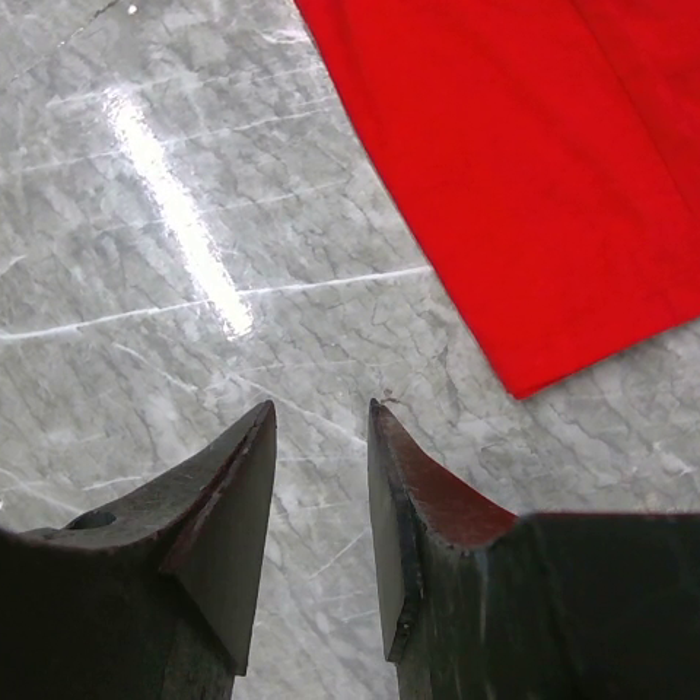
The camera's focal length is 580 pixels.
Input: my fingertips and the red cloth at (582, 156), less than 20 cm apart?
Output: yes
